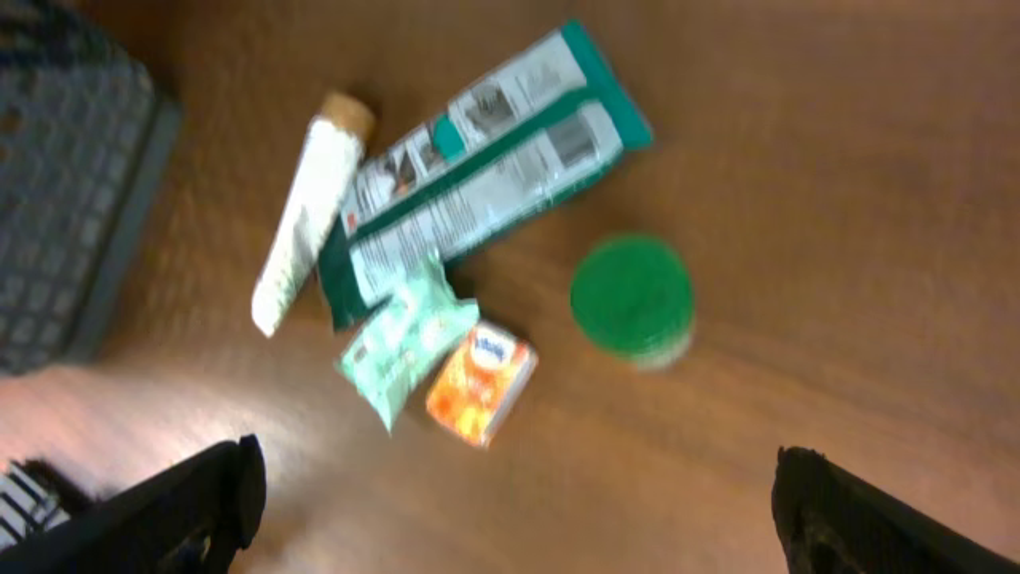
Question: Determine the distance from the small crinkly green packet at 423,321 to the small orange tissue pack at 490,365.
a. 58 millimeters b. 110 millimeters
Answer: a. 58 millimeters

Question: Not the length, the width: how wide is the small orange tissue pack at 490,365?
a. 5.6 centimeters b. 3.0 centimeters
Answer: a. 5.6 centimeters

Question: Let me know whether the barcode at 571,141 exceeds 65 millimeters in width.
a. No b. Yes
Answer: a. No

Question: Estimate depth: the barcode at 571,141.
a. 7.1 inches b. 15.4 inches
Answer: b. 15.4 inches

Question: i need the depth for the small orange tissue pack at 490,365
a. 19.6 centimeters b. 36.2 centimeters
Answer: b. 36.2 centimeters

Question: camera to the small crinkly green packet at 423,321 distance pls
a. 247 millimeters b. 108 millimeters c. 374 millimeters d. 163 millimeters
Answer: c. 374 millimeters

